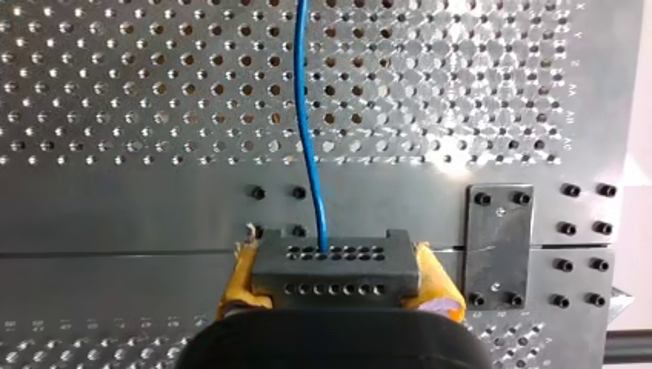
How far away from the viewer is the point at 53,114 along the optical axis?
0.325 meters

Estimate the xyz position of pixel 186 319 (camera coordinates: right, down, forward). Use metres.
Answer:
(-0.109, 0.094, 0.358)

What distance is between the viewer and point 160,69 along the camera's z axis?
326 millimetres

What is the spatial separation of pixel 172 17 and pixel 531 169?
28.5 centimetres

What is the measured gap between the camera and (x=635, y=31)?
346 mm

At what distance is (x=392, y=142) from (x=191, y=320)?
206 mm

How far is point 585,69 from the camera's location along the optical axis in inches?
13.66

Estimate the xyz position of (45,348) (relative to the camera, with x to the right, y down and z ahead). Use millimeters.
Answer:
(-215, 115, 353)

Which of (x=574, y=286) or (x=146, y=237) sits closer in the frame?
(x=146, y=237)

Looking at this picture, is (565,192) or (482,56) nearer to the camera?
(482,56)

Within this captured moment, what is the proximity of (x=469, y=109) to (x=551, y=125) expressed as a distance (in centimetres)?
6.5

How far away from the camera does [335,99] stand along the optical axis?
0.337 m

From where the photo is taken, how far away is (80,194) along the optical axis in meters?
0.336

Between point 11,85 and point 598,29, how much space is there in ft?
1.384

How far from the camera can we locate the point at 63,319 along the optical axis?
35.1cm

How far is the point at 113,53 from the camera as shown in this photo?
0.321m
